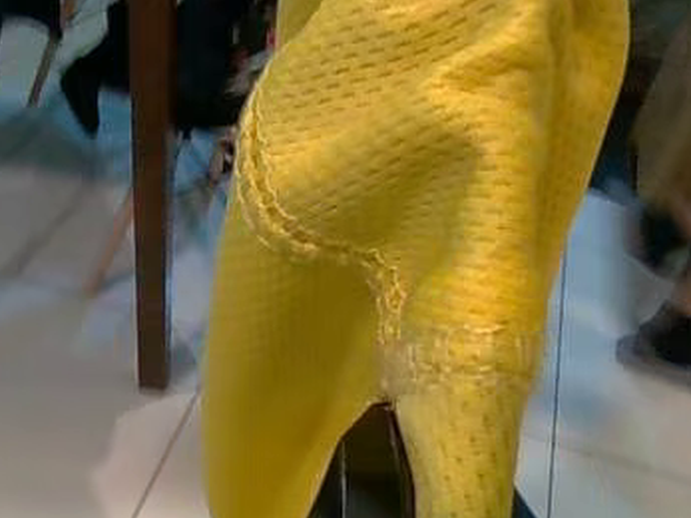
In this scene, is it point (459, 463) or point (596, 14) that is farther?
point (596, 14)

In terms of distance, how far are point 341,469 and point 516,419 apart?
19mm

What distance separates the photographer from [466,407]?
0.215ft

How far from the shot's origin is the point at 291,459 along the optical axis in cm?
12.7

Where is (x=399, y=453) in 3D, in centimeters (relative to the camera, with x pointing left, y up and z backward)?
(-0.5, -1.9, -7.6)

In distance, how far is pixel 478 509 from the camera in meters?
0.06

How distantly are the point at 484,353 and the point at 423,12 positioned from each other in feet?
0.14

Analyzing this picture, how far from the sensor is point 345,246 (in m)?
0.10

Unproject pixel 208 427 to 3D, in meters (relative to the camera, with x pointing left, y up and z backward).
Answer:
(0.024, -0.029, -0.137)

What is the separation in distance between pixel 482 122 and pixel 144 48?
0.85 m

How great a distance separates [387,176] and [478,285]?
0.076 ft

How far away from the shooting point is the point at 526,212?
7.5cm

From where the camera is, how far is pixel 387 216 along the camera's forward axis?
0.09 m

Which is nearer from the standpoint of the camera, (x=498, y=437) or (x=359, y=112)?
(x=498, y=437)

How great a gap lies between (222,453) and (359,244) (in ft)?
0.18

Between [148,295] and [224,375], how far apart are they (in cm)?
97.2

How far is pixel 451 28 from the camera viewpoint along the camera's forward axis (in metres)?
0.09

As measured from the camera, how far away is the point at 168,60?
2.890 feet

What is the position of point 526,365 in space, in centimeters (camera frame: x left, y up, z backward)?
(-1.5, -0.9, -6.8)

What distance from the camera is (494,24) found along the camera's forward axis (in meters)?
0.08
